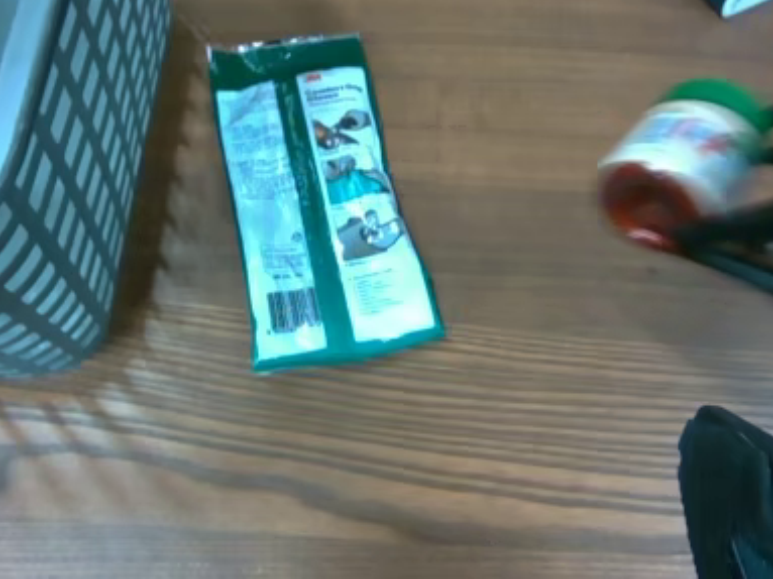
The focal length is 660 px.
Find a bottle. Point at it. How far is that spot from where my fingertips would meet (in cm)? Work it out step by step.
Where the fingertips would meet: pixel (334, 449), depth ~ 9.5 cm
Bottle: pixel (677, 166), depth ~ 33.2 cm
Ahead = object depth - fingertip depth = 33.2 - 9.5 = 23.7 cm
Right of the fingertips ~ 17.2 cm
Down from the fingertips ~ -6.0 cm
Distance = sqrt(ahead**2 + right**2 + down**2) = sqrt(23.7**2 + 17.2**2 + (-6.0)**2) = 29.9 cm
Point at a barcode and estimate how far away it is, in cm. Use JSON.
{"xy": [291, 305], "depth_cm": 47.2}
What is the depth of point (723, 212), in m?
0.34
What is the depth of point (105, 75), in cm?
36.5
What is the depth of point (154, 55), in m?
0.50
